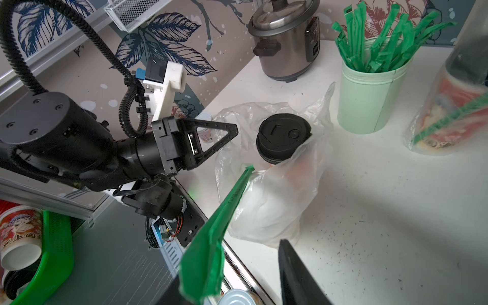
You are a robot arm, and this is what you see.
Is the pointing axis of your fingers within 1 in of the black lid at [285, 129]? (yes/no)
No
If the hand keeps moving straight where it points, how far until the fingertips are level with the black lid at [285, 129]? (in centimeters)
About 18.7 cm, forward only.
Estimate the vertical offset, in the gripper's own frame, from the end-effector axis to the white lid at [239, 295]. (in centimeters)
Go 23.4 cm down.
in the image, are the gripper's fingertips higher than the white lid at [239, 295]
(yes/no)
Yes.
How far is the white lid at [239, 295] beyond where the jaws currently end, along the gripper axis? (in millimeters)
88 mm forward.
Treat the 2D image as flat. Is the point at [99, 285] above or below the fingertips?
In the 2D image, the point at [99, 285] is below the fingertips.
